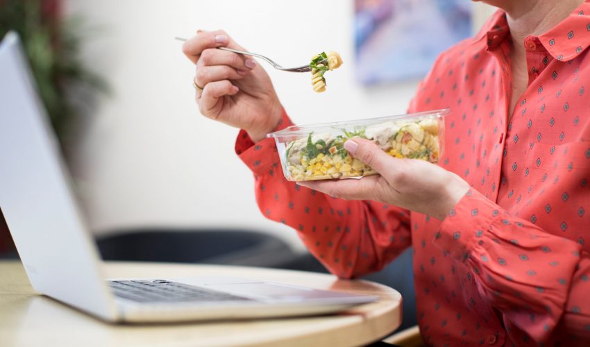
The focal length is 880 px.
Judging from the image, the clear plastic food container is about 159 mm long.
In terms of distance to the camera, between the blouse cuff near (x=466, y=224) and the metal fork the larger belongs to the metal fork.
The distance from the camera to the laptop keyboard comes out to 752 mm.
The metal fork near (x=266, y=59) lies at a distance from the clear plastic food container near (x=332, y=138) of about 171 mm.
